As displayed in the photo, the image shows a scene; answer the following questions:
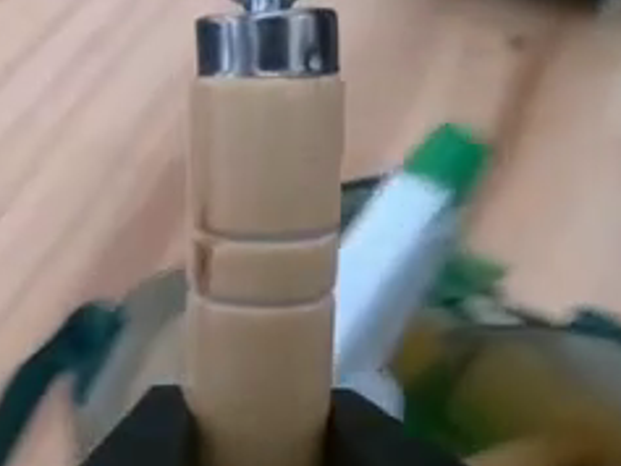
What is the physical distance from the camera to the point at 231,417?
0.09 m

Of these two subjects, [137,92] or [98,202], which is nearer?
[98,202]

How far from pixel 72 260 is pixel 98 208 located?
34 millimetres

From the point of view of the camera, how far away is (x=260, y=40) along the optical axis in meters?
0.09

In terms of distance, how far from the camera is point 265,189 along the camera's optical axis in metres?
0.09

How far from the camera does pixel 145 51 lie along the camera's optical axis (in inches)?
18.87

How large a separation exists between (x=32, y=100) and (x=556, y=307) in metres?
0.28

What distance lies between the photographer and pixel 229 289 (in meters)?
0.09

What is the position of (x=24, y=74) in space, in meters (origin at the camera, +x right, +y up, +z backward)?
(-0.160, 0.089, -0.463)

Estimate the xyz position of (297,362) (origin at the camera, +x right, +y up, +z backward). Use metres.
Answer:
(-0.002, -0.014, -0.092)

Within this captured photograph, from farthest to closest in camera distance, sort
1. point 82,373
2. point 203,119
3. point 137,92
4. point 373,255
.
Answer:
point 137,92 > point 82,373 > point 373,255 > point 203,119

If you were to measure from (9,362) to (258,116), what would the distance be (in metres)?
0.30

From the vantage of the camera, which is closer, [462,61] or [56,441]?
[56,441]

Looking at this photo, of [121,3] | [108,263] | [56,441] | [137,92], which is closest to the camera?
[56,441]

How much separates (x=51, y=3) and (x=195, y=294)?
1.506 ft

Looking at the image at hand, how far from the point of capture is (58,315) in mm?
364

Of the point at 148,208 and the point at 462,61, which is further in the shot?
the point at 462,61

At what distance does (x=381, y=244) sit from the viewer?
7.11 inches

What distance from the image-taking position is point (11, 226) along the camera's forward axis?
0.40 metres

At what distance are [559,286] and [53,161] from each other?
0.25 meters

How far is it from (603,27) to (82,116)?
294mm

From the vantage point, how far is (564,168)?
441 mm

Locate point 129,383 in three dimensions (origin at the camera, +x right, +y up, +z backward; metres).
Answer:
(-0.043, -0.035, -0.194)
